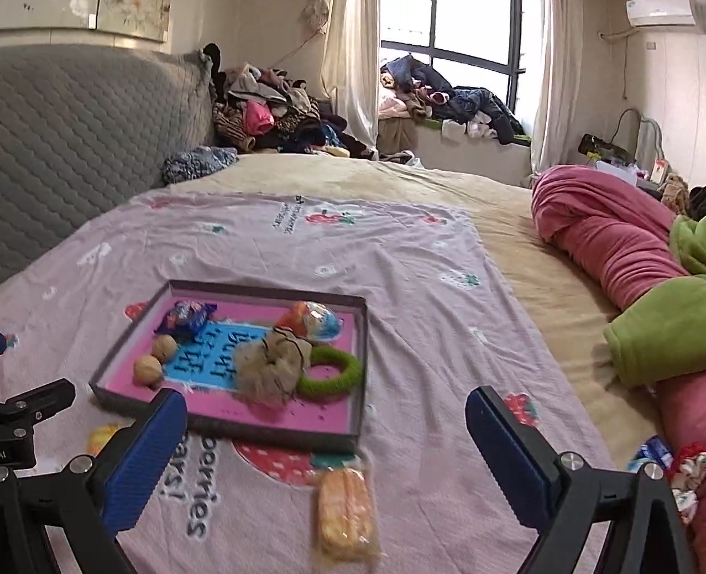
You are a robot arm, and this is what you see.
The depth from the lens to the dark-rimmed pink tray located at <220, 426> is 0.284 metres.
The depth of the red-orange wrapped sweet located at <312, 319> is 0.393 metres.
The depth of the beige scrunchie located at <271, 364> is 0.328 metres.
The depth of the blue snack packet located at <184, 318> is 0.402 metres.
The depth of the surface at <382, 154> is 2.475 metres.
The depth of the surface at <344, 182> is 1.159 metres.
